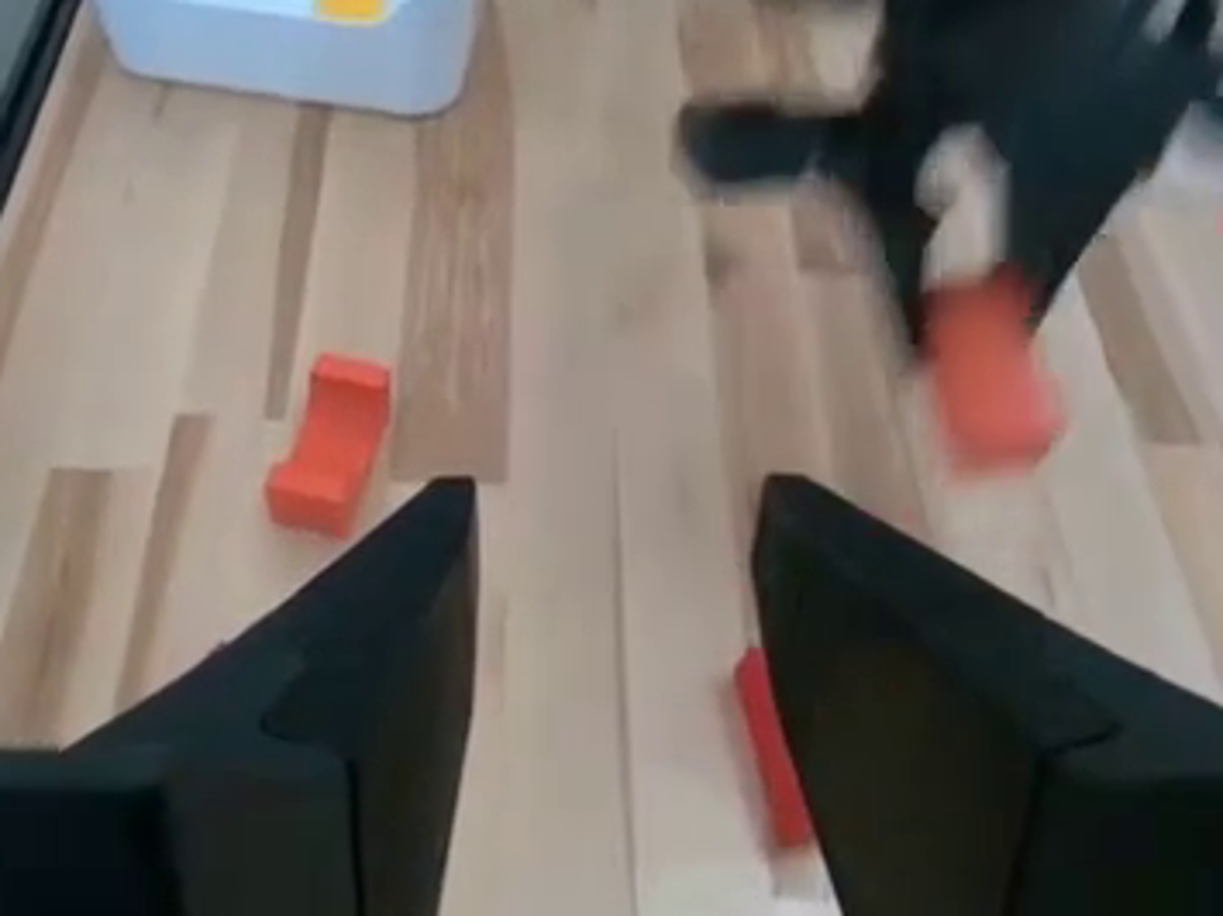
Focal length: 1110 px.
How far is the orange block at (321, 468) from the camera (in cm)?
41.6
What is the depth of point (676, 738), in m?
0.381
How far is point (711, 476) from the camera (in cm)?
44.3
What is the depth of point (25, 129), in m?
0.534
